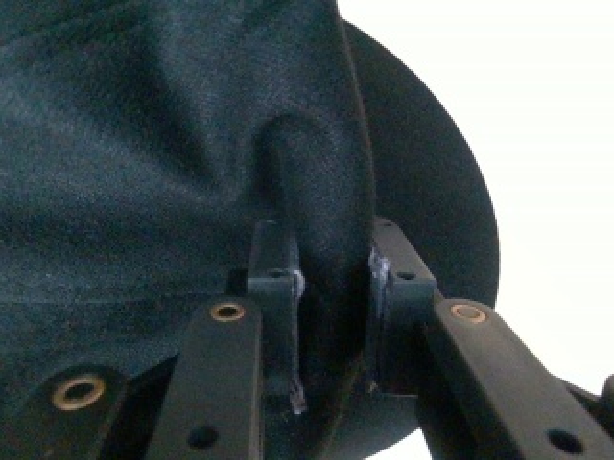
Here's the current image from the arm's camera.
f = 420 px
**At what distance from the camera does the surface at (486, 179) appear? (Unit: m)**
0.148

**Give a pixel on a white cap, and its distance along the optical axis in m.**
not in this picture

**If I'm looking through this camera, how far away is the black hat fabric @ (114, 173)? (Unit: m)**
0.129

